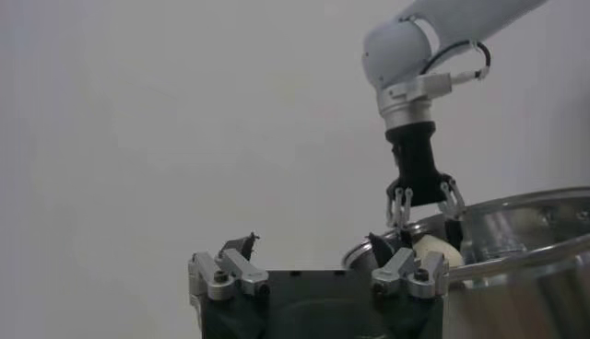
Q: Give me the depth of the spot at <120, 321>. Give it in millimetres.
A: Looks like 607 millimetres.
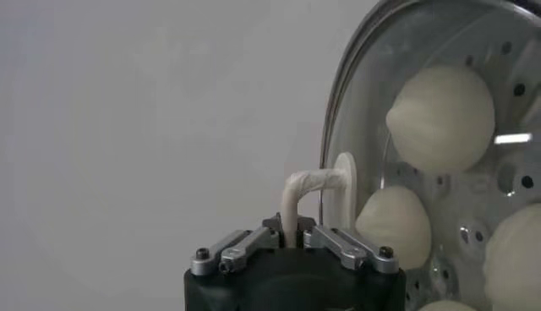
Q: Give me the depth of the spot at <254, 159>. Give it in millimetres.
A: Looks like 505 millimetres.
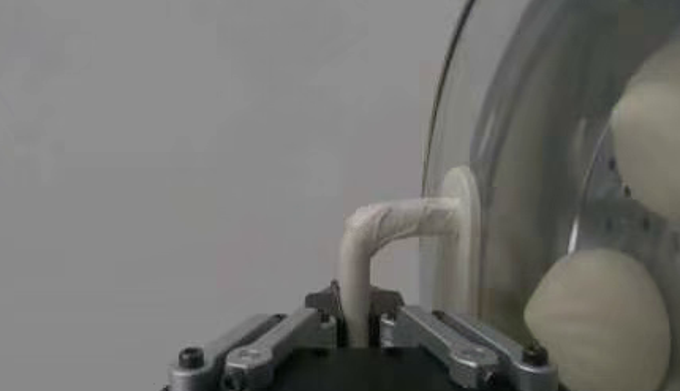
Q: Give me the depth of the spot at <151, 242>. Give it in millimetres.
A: Looks like 493 millimetres.
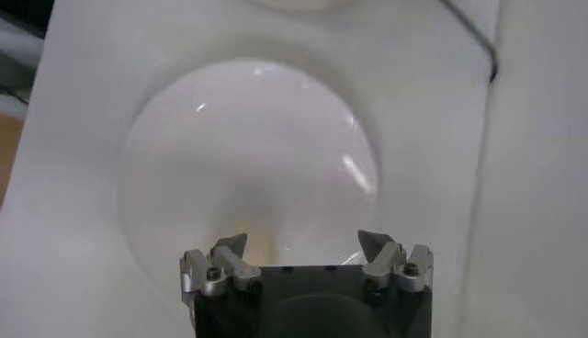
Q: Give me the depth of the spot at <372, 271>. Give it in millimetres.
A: Looks like 151 millimetres.
